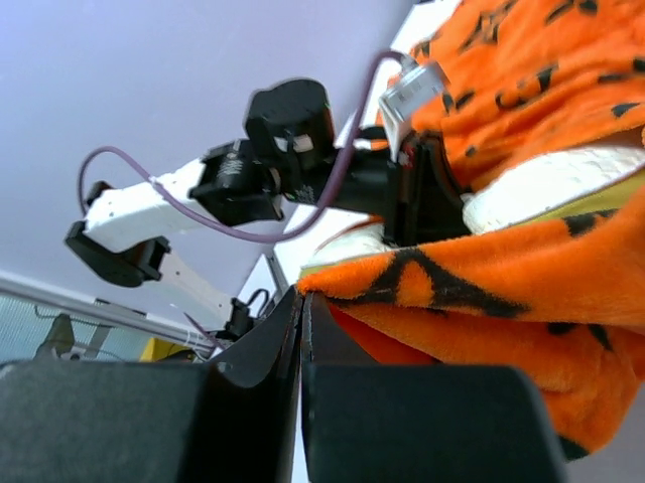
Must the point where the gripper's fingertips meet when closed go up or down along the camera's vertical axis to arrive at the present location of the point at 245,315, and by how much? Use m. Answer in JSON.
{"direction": "down", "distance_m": 0.115}

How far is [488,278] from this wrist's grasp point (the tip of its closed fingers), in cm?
7.2

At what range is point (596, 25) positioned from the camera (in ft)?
1.14

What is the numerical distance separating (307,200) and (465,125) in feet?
0.61

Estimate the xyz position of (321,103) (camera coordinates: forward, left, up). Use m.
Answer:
(0.312, 0.001, 0.115)

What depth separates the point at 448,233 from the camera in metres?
0.35

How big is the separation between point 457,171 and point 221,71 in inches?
26.16

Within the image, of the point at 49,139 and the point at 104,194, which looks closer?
the point at 104,194

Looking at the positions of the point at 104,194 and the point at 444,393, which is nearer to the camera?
the point at 444,393

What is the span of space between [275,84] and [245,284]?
1.716 ft

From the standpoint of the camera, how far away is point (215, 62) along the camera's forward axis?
846mm

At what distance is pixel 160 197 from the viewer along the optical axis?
432 mm

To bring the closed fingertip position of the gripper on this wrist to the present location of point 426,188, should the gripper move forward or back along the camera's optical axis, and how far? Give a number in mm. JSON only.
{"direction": "forward", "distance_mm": 185}

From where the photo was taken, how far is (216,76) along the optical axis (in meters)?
0.86

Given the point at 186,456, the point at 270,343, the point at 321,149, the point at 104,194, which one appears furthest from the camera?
the point at 104,194

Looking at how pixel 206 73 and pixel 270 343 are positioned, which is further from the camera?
pixel 206 73

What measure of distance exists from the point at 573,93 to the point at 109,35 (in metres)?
0.83

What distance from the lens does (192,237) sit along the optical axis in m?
1.01

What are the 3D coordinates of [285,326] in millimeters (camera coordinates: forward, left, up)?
(99, 9, -20)

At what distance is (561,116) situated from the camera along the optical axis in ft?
1.06

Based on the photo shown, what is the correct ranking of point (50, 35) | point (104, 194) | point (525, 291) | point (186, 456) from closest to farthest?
point (186, 456) → point (525, 291) → point (104, 194) → point (50, 35)

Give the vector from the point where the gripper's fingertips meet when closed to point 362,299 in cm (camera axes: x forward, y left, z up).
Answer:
(0.4, -2.2, -0.4)

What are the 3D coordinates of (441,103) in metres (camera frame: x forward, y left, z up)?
(0.463, -0.141, 0.171)

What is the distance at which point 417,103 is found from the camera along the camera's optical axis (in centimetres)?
30.0

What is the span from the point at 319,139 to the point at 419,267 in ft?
0.66

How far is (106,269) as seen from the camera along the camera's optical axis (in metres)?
0.52

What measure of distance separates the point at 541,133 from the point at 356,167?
16.0cm
